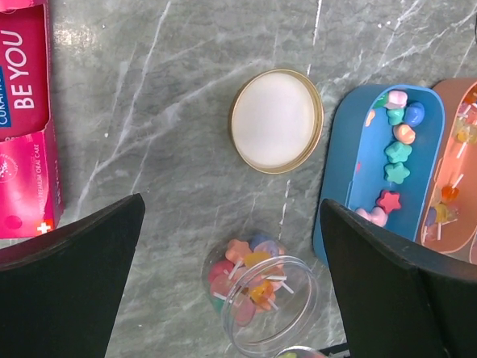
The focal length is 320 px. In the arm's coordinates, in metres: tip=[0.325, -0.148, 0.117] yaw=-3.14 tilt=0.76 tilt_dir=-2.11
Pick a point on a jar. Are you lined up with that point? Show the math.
Jar: at (262, 291)
Spot straight below the gripper: (175, 158)
Error right in the image ≈ 0.065 m
Error up in the image ≈ -0.119 m
Image right, in the arm's axes = (cos(yaw), sin(yaw)) = (cos(-3.14), sin(-3.14)) = (-1.000, -0.002)
Image up, in the arm's axes = (-sin(yaw), cos(yaw)) = (0.002, -1.000)
Move = error right * image right + error up * image up = 0.065 * (-1.000, -0.002) + (-0.119) * (0.002, -1.000) = (-0.065, 0.119) m
New position = tip + move = (0.325, -0.148) + (-0.065, 0.119) = (0.260, -0.029) m
Distance to move = sqrt((-0.065)^2 + 0.119^2) = 0.136 m
Lined up (within 0.02 m)? 0.136 >= 0.02, so no
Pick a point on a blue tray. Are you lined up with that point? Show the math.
Blue tray: at (355, 143)
Spot straight below the gripper: (175, 158)
Error right in the image ≈ 0.139 m
Error up in the image ≈ 0.009 m
Image right, in the arm's axes = (cos(yaw), sin(yaw)) = (cos(-3.14), sin(-3.14)) = (-1.000, -0.002)
Image up, in the arm's axes = (-sin(yaw), cos(yaw)) = (0.002, -1.000)
Move = error right * image right + error up * image up = 0.139 * (-1.000, -0.002) + 0.009 * (0.002, -1.000) = (-0.139, -0.009) m
New position = tip + move = (0.325, -0.148) + (-0.139, -0.009) = (0.186, -0.157) m
Distance to move = sqrt((-0.139)^2 + (-0.009)^2) = 0.139 m
Lined up (within 0.02 m)? 0.139 >= 0.02, so no
